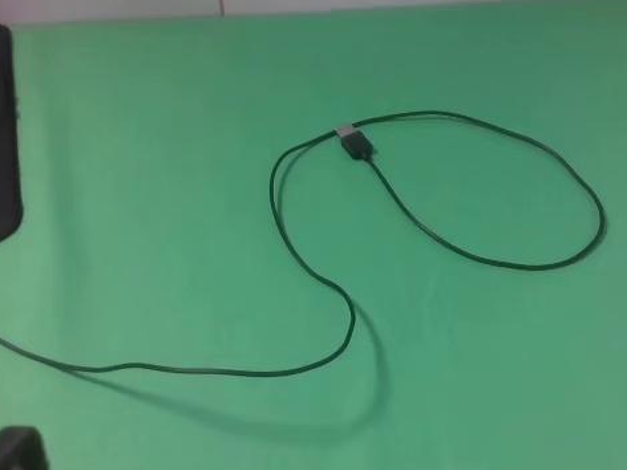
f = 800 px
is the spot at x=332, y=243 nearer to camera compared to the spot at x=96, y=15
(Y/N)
Y
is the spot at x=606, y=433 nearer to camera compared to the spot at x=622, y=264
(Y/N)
Y
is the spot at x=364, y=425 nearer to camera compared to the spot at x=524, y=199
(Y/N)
Y
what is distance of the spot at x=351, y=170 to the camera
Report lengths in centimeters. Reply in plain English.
Close to 51.4 cm.
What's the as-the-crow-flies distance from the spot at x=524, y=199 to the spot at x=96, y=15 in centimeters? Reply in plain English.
About 36.9 cm apart.
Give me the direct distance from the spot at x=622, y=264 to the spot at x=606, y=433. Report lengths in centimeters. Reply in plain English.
It's about 10.9 cm.
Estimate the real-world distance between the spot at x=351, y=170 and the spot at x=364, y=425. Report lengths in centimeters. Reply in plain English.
Looks like 18.4 cm.
